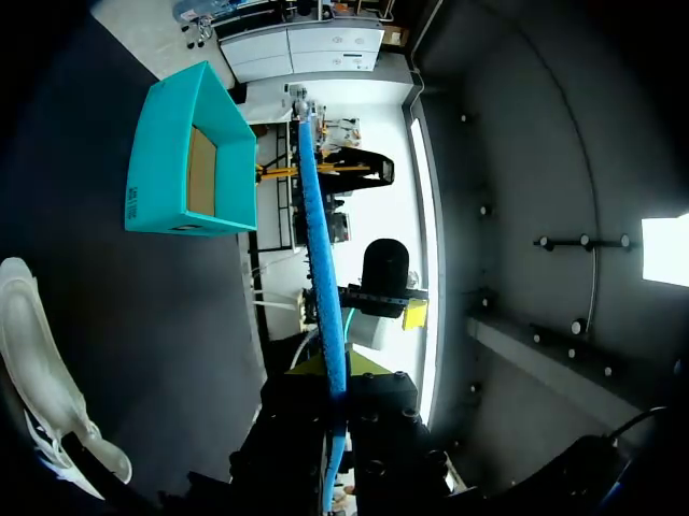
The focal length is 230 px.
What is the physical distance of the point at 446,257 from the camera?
9.747 ft

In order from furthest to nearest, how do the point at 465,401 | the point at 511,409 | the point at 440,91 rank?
the point at 465,401 → the point at 440,91 → the point at 511,409

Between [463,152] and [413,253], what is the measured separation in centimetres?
176.9

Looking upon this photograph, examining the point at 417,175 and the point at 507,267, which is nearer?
the point at 507,267

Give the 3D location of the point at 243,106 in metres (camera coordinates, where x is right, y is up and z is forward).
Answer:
(-1.243, 1.977, 2.165)

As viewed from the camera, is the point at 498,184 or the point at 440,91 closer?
the point at 498,184

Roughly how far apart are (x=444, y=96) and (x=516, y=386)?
4.392m

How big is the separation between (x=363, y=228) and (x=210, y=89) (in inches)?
112.06

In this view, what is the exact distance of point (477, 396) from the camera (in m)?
2.891

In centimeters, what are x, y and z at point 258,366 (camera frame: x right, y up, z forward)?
(-36.1, -44.2, 86.5)

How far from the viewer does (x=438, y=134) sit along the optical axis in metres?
2.803

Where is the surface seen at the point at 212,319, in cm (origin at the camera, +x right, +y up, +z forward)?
(-35.8, -15.5, 54.1)

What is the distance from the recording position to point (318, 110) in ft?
9.395

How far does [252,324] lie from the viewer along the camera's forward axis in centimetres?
87.4

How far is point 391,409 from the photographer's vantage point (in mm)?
68

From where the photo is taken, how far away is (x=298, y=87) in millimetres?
2426

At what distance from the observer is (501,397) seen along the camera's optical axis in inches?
88.21

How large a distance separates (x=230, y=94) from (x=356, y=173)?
6.042 ft

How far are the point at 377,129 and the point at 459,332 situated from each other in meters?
3.369

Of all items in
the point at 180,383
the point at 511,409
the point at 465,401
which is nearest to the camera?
the point at 180,383

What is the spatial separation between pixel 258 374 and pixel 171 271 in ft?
2.115

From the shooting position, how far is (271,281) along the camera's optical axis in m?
3.063
